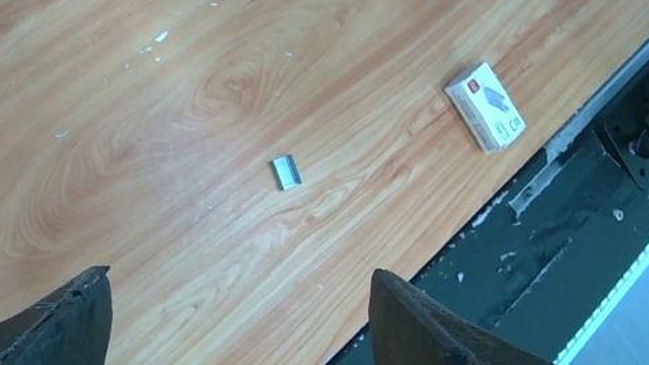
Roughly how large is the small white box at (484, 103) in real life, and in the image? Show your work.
Actual size ≈ 5.5 cm
Edge pixels: (465, 74), (509, 143)
Apparent size = √((509 - 465)² + (143 - 74)²) = 82 px
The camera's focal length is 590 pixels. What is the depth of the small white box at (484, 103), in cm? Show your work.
Distance = focal length · actual size / apparent size = 590 · 5.5 / 82 = 39.6 cm
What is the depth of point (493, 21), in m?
0.416
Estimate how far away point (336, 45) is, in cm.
37.0
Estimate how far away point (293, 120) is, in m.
0.357
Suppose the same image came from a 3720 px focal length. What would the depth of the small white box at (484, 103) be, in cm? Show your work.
Distance = focal length · actual size / apparent size = 3720 · 5.5 / 82 = 249.5 cm
